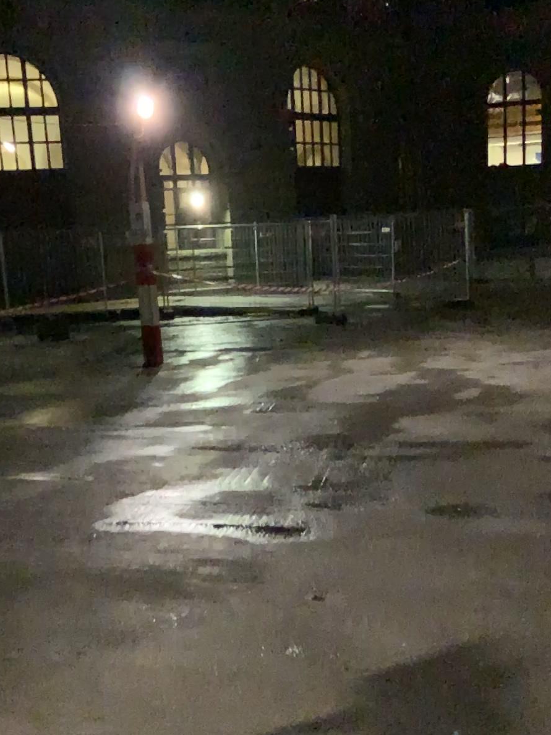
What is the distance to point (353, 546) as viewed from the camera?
13.8ft

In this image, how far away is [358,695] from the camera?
2736mm

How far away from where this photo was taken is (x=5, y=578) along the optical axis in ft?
13.0

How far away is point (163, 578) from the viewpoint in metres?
3.88

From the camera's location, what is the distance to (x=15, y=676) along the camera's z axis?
301cm

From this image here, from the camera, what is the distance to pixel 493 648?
9.90ft

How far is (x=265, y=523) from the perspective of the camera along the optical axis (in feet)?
15.2

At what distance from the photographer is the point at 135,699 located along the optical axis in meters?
2.79

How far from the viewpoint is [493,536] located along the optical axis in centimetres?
424

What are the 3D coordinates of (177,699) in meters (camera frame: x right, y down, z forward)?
(-0.28, 0.95, 2.77)
